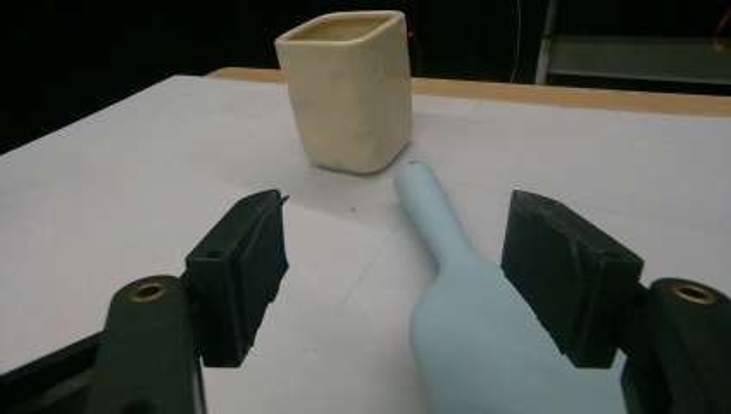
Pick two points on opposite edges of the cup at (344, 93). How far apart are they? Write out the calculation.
True span ≈ 9.5 cm
Endpoints: (291, 98), (411, 88)
Span in pixels = √((411 − 291)² + (98 − 88)²) = 120 px
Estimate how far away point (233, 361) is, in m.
0.07
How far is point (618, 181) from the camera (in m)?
0.26
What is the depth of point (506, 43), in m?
1.48
